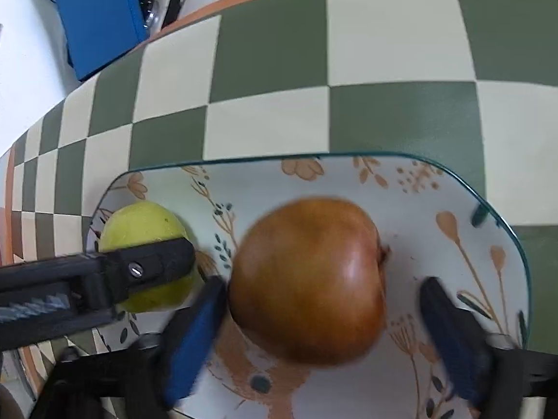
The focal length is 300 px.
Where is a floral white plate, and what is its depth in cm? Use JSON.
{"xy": [387, 407], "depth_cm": 12.6}
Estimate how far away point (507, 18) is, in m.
0.127
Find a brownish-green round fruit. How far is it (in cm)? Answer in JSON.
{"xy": [306, 284], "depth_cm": 8.6}
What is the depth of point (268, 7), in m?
0.168
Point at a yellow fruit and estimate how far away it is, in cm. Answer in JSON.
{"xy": [139, 223], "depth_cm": 12.9}
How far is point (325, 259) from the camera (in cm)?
8.7
